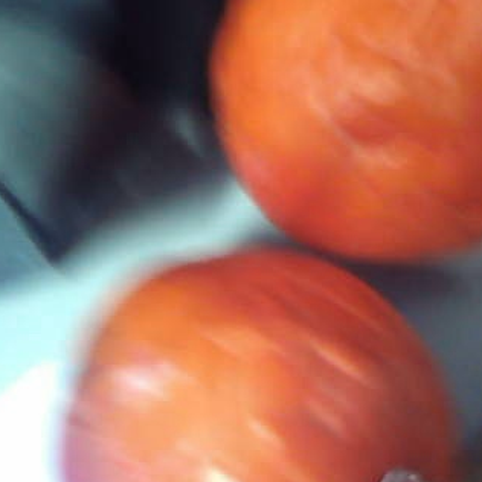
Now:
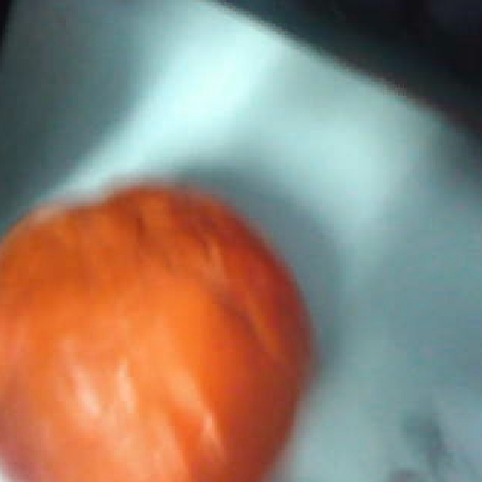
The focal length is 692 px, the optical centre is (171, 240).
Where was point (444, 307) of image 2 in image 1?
out of view
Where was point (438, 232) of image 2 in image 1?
out of view
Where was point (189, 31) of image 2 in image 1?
out of view
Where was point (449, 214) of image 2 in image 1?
out of view
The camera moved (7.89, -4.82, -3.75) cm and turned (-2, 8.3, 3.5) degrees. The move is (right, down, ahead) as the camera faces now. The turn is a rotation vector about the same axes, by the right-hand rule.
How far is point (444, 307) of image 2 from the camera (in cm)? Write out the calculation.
Match in image 1: out of view, so can't triangulate
Depth ≈ 16.9 cm
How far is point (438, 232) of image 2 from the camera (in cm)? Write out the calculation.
Match in image 1: out of view, so can't triangulate
Depth ≈ 17.2 cm
